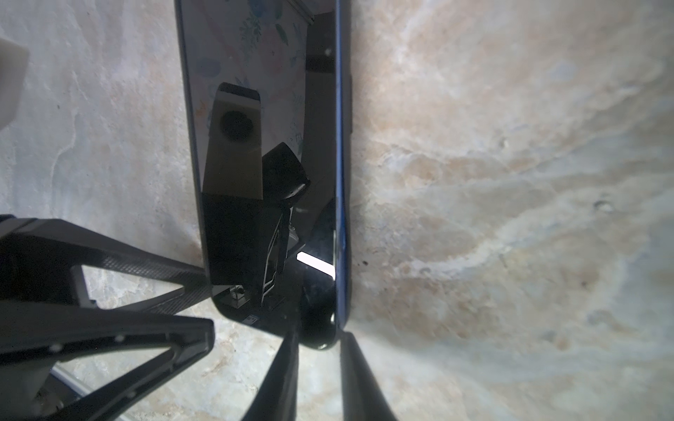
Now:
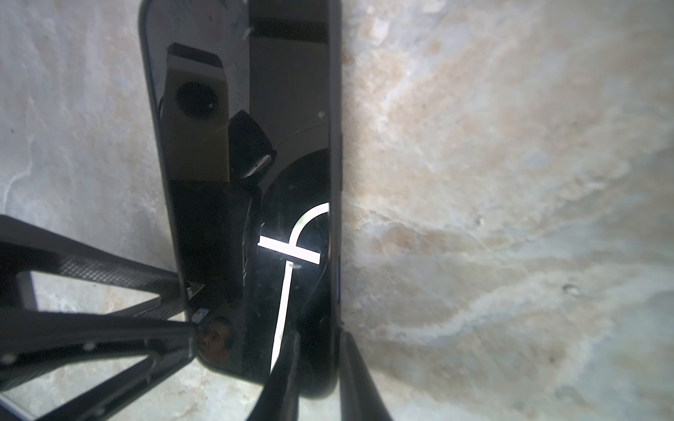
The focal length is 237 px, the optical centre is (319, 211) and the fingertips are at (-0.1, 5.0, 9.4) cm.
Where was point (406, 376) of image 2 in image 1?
[431, 314]
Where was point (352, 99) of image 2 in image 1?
[373, 34]
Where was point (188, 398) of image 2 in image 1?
[218, 352]
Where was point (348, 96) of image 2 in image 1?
[368, 31]
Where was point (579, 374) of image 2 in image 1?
[614, 296]
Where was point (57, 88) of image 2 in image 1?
[97, 61]
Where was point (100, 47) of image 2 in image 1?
[135, 15]
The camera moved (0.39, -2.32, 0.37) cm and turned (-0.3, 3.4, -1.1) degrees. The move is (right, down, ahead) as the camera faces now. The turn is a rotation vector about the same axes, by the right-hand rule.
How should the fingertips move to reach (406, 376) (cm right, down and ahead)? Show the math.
In image 1: (431, 314)
Lens distortion: small
Corrected for the turn = (431, 314) rotated by (0.3, -3.4, 1.1) degrees = (412, 312)
Disparity in y = 312 − 376 = -64 px
Pixels from centre = 312 − 211 = 101 px
Depth = (focal length × move down − pixels from centre × move ahead) / disparity = (237 × (-2.32) − 101 × 0.37) / (-64) = (-549.84 − 37.37) / (-64) = -587.21 / (-64) = 9.2 cm
Right of the camera ≈ 3.4 cm
Down from the camera ≈ 6.0 cm
From the fingertips = (right, down, depth) − fingertips = (3.4, 6.0, 9.2) − (-0.1, 5.0, 9.4) = (3.5, 1.0, -0.2) cm
Between the fingers? maybe
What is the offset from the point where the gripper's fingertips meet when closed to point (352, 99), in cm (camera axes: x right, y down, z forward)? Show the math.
In image 1: (373, 34)
Lens distortion: small
Corrected for the turn = (373, 34) rotated by (0.3, -3.4, 1.1) degrees = (362, 35)
Disparity in y = 35 − 99 = -64 px
Pixels from centre = 35 − 211 = -176 px
Depth = (focal length × move down − pixels from centre × move ahead) / disparity = (237 × (-2.32) − (-176) × 0.37) / (-64) = (-549.84 − (-65.12)) / (-64) = -484.72 / (-64) = 7.6 cm
Right of the camera ≈ 1.1 cm
Down from the camera ≈ -3.3 cm
From the fingertips = (right, down, depth) − fingertips = (1.1, -3.3, 7.6) − (-0.1, 5.0, 9.4) = (1.2, -8.3, -1.8) cm
Between the fingers? no
